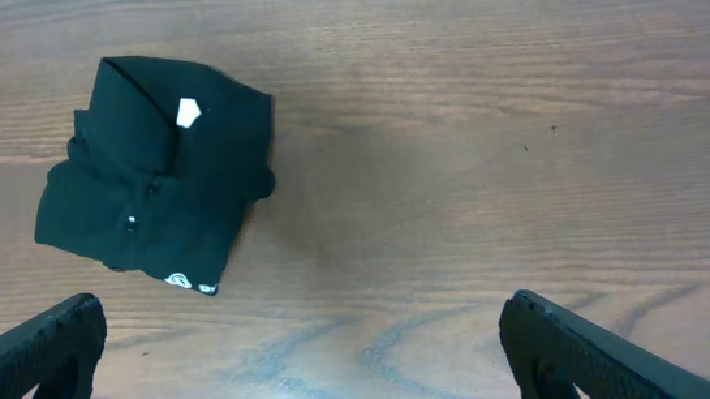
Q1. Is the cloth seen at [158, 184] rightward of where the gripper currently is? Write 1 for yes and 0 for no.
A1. 0

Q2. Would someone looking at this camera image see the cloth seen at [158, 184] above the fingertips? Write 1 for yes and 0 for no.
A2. 1.

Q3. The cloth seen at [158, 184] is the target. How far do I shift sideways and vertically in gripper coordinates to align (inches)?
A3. Left 5.0 inches, then down 4.2 inches.

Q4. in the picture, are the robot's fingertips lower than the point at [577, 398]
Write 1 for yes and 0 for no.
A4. 0.

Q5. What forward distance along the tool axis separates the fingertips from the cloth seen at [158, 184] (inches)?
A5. About 10.0 inches.

